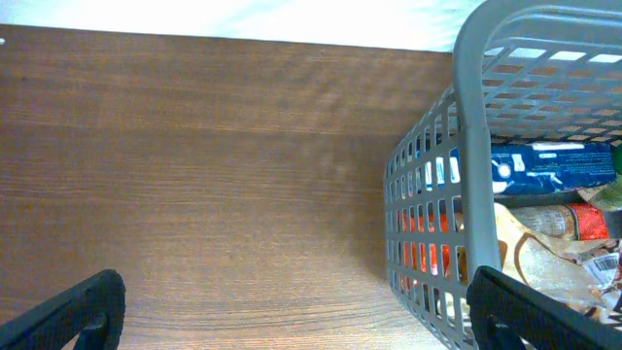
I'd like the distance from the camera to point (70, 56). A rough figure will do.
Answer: 45 centimeters
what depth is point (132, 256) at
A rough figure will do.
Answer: 41 centimeters
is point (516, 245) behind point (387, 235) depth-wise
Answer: No
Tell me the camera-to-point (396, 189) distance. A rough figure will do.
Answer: 38 centimeters
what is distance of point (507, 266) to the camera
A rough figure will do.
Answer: 36 centimeters
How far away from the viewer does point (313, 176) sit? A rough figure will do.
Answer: 46 centimeters
